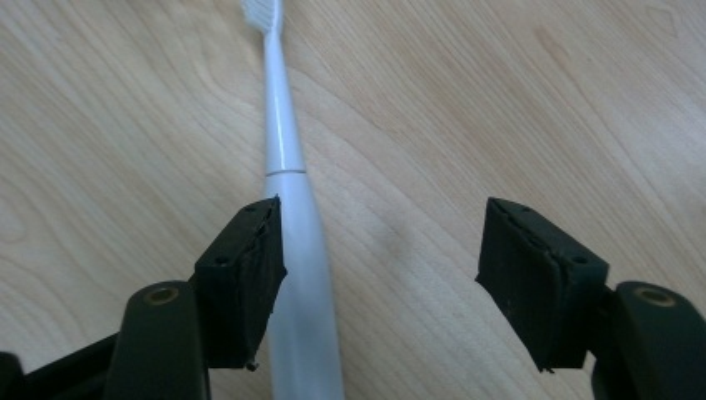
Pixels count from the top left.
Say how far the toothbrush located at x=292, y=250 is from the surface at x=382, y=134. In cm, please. 6.6 centimeters
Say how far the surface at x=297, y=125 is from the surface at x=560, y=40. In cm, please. 13.3 centimeters
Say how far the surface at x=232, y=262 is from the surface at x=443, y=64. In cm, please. 13.8 centimeters
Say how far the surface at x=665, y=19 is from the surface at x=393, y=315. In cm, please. 20.1 centimeters
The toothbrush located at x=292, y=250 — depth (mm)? 124 millimeters
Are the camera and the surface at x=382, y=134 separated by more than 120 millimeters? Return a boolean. true
